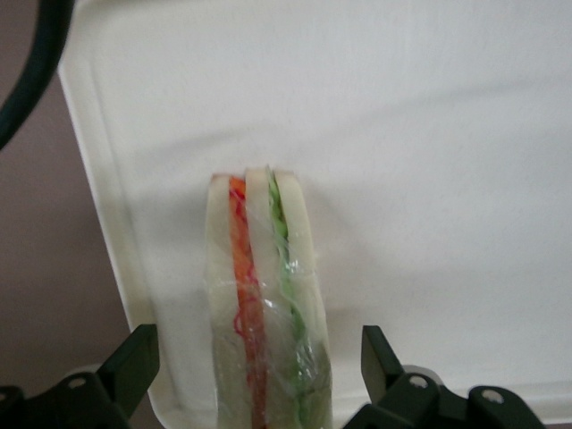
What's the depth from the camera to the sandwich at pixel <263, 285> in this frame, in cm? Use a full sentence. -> From the viewpoint of this photo, the sandwich at pixel <263, 285> is 14.5 cm away.
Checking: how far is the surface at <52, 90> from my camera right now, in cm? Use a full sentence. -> The range from the camera to the surface at <52, 90> is 18.8 cm.
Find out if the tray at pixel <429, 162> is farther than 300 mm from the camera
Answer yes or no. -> No.
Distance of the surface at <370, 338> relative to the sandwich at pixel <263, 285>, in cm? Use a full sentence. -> A string stretched from the sandwich at pixel <263, 285> to the surface at <370, 338> would measure 4.7 cm.
